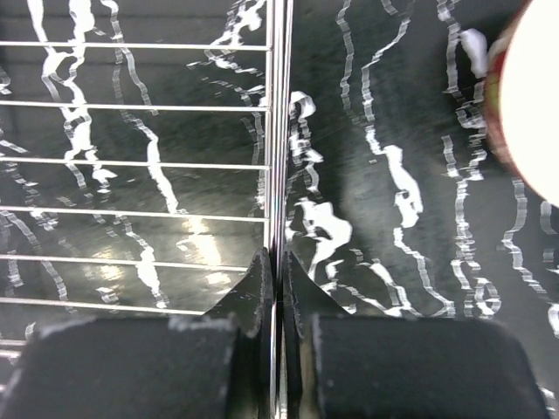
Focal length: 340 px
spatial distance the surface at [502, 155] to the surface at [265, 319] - 15.4 centimetres.
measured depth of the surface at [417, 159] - 20.4 centimetres.
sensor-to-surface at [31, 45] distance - 20.4 centimetres.
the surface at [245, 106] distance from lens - 20.4 centimetres.
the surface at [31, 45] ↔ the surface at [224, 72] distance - 11.9 centimetres.
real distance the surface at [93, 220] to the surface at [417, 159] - 21.3 centimetres.
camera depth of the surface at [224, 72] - 20.0 centimetres.
